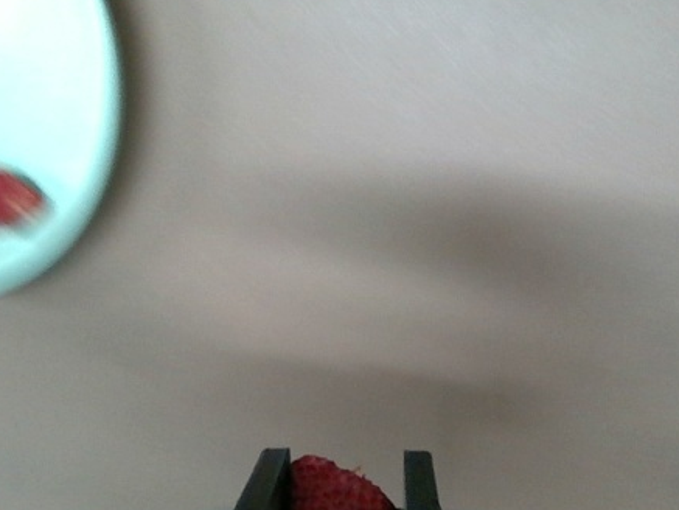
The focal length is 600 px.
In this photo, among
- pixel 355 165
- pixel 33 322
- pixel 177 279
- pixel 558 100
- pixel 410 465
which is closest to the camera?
pixel 410 465

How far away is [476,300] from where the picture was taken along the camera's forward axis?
0.246 m

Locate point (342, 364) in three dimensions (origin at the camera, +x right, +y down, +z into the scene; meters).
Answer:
(0.002, 0.048, 0.265)

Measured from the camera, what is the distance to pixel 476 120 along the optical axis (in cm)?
23.0

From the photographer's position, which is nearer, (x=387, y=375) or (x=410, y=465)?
(x=410, y=465)

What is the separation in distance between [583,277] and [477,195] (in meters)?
0.054

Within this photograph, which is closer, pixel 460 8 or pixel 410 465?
pixel 410 465

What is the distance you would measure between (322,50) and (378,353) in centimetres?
12.7

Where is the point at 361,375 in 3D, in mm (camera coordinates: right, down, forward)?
(10, 53, 264)

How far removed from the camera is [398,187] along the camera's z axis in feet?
0.797

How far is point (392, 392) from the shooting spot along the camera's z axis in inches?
10.35

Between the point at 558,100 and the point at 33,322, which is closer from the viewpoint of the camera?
the point at 558,100

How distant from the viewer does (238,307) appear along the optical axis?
27.0 cm

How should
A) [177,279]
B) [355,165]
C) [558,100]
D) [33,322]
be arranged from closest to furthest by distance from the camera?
1. [558,100]
2. [355,165]
3. [177,279]
4. [33,322]

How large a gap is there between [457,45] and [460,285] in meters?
0.094

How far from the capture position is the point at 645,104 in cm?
21.5

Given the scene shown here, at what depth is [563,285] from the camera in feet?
0.776

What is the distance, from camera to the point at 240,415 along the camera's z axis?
282 mm

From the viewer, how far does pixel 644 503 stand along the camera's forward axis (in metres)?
0.249

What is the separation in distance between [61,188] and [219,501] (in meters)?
0.162

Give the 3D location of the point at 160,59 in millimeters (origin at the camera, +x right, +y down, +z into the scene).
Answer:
(-73, -80, 253)

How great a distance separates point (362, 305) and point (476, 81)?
10.2 centimetres

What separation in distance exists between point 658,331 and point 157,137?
22.1 centimetres
